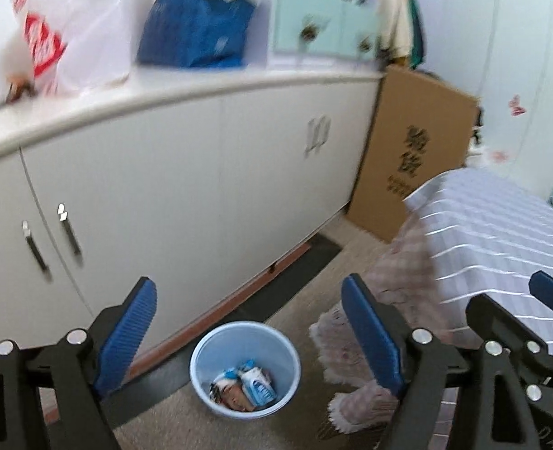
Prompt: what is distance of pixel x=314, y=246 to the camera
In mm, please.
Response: I'd say 1305 millimeters.

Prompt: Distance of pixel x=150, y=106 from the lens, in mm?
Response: Depth: 381 millimeters.

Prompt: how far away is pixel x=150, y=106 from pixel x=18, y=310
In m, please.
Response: About 0.451 meters.

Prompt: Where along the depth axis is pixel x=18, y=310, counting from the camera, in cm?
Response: 32.7 centimeters or so.

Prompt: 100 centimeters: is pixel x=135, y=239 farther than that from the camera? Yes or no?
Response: no

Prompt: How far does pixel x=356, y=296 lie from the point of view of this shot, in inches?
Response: Approximately 4.0 inches.

